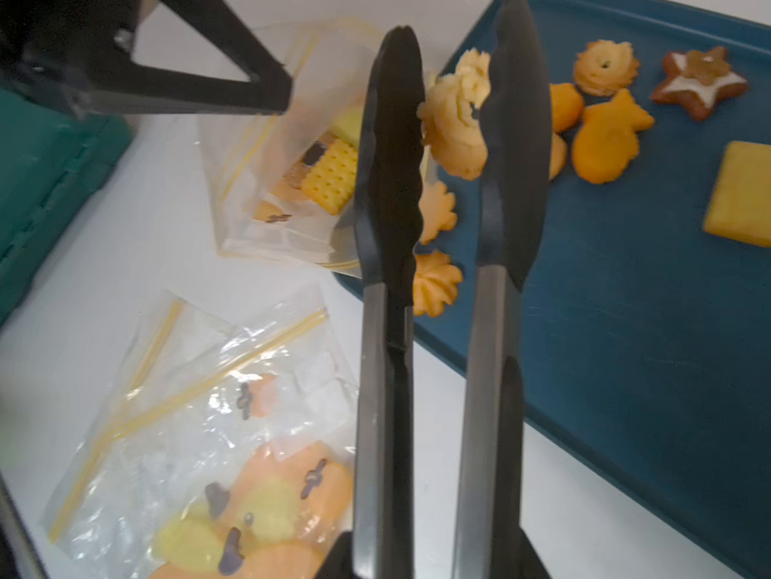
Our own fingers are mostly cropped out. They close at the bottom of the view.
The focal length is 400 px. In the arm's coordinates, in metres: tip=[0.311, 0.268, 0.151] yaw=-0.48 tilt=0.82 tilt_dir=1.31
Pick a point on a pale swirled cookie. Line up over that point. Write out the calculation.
Pale swirled cookie: at (455, 121)
Going straight down, the gripper lands at: (425, 554)
Error right in the picture ≈ 0.012 m
Error up in the picture ≈ 0.105 m
Picture right, in the arm's axes = (cos(yaw), sin(yaw)) = (cos(-0.48), sin(-0.48)) = (0.887, -0.462)
Picture up, in the arm's axes = (-sin(yaw), cos(yaw)) = (0.462, 0.887)
Move = error right × picture right + error up × picture up = 0.012 × (0.887, -0.462) + 0.105 × (0.462, 0.887) = (0.059, 0.088) m
Target = tip + move = (0.311, 0.268) + (0.059, 0.088) = (0.370, 0.356) m
Length of the move = √(0.059² + 0.088²) = 0.106 m
Already lined up (within 0.02 m)? 0.106 ≥ 0.02, so no
